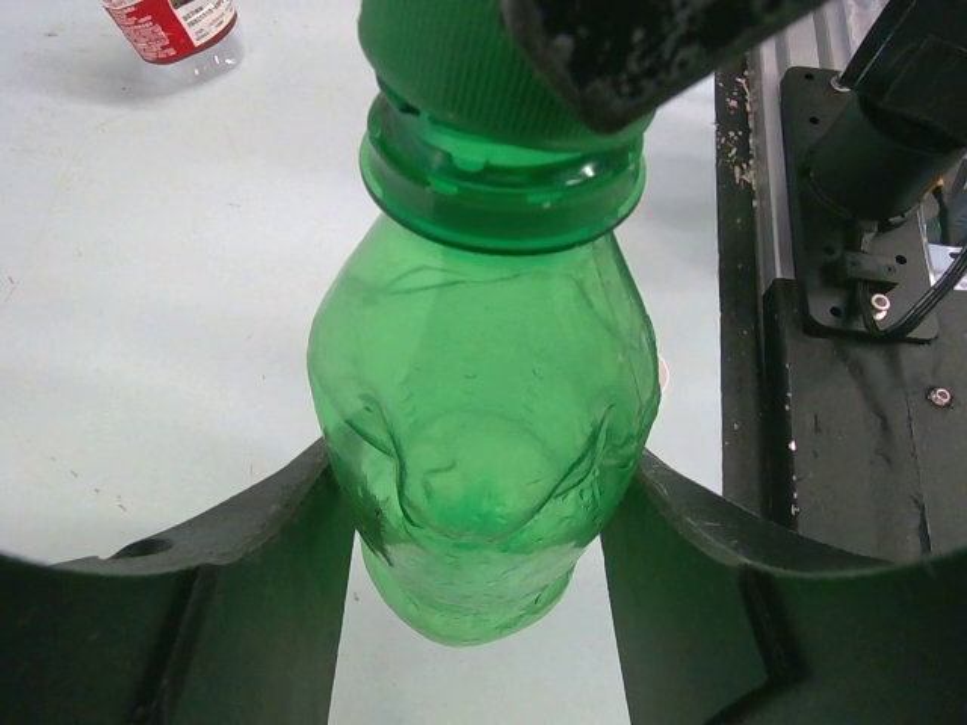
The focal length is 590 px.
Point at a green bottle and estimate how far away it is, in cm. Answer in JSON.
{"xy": [485, 363], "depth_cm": 7.9}
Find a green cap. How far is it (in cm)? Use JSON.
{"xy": [441, 56], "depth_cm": 5.3}
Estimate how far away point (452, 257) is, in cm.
7.3
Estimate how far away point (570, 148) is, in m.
0.060
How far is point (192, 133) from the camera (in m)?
0.373
